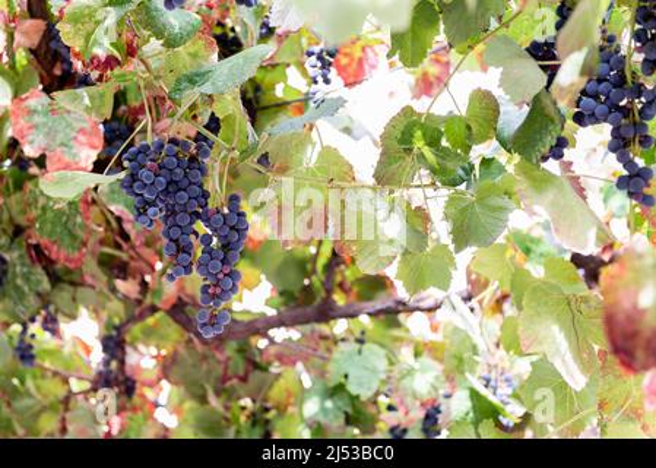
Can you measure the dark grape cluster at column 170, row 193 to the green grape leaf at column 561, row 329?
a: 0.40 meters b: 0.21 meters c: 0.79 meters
a
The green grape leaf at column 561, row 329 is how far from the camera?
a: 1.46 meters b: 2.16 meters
a
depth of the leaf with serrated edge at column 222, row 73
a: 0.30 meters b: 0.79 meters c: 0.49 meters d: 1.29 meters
d
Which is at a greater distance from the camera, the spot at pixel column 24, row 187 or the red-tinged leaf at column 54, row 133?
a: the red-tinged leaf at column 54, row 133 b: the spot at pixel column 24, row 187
b
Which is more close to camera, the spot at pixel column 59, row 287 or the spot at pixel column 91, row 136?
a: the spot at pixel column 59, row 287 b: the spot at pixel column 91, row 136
b
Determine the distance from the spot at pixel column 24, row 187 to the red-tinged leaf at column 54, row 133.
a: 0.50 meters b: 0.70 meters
a
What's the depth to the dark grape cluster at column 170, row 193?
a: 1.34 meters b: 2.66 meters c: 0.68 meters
a
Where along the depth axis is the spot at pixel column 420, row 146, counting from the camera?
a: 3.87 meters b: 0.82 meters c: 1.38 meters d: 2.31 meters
c
